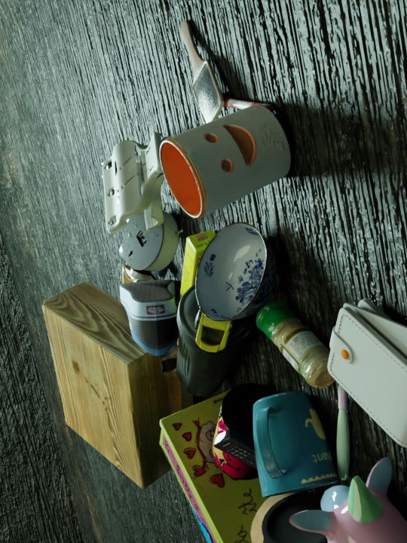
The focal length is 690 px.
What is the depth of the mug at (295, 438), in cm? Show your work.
Edges: (281, 392), (300, 490)
Physical size parallel to the image plane ≈ 10.9 cm
Apparent size = √((300 − 281)² + (490 − 392)²) = 100 px
Distance = focal length × physical size ÷ apparent size = 690 × 10.9 ÷ 100 = 75.2 cm
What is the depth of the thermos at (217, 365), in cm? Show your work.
Edges: (194, 289), (194, 397)
Physical size parallel to the image plane ≈ 14.1 cm
Apparent size = 397 − 289 = 108 px
Distance = focal length × physical size ÷ apparent size = 690 × 14.1 ÷ 108 = 90.1 cm
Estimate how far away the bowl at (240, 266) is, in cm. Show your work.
Edges: (235, 222), (235, 320)
Physical size parallel to the image plane ≈ 11.0 cm
Apparent size = 320 − 222 = 98 px
Distance = focal length × physical size ÷ apparent size = 690 × 11.0 ÷ 98 = 77.4 cm
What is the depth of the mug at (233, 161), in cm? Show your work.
Edges: (167, 184), (286, 136)
Physical size parallel to the image plane ≈ 12.7 cm
Apparent size = √((286 − 167)² + (184 − 136)²) = 128 px
Distance = focal length × physical size ÷ apparent size = 690 × 12.7 ÷ 128 = 68.5 cm
